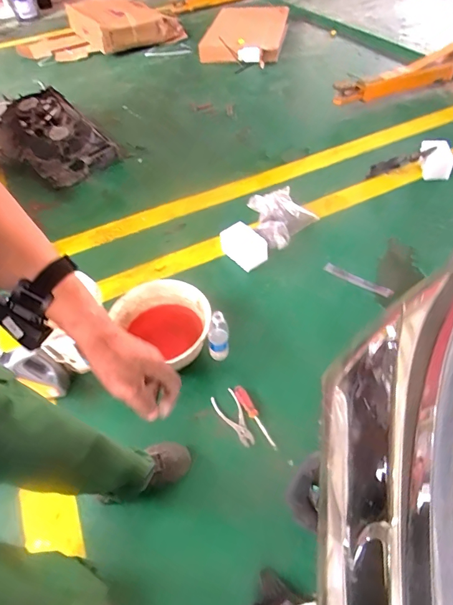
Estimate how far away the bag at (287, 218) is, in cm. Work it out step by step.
Edges: (250, 197), (288, 244)
Actual size ≈ 25.8 cm
Apparent size = √((288 − 250)² + (244 − 197)²) = 60 px
Focal length ≈ 400 px
Depth = focal length × actual size ÷ apparent size = 400 × 25.8 ÷ 60 = 172.0 cm
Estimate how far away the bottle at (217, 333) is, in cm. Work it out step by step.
Edges: (218, 310), (218, 361)
Actual size ≈ 16.1 cm
Apparent size = 361 − 310 = 51 px
Depth = focal length × actual size ÷ apparent size = 400 × 16.1 ÷ 51 = 126.3 cm
